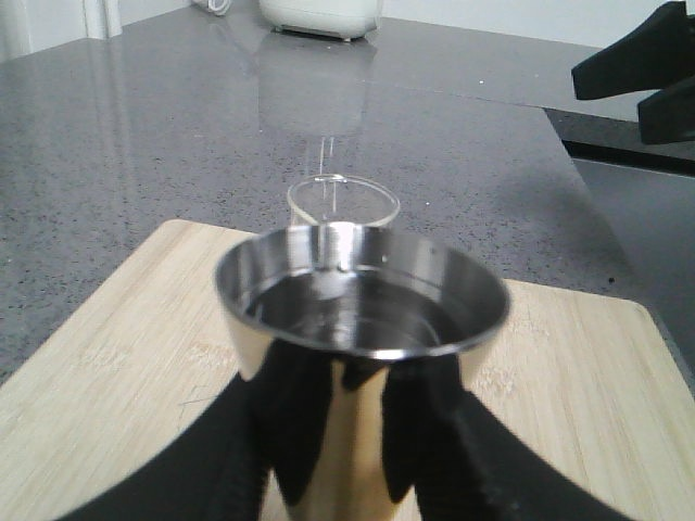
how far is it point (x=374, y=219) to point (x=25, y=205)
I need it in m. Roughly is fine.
~0.23 m
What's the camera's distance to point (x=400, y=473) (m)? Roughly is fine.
Roughly 0.09 m from the viewpoint.
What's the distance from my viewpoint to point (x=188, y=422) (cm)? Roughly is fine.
20 cm from the camera.
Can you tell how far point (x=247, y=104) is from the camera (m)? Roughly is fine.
It's 0.57 m away.
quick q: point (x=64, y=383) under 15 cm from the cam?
nope
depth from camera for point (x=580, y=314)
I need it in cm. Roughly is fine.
Around 29 cm.
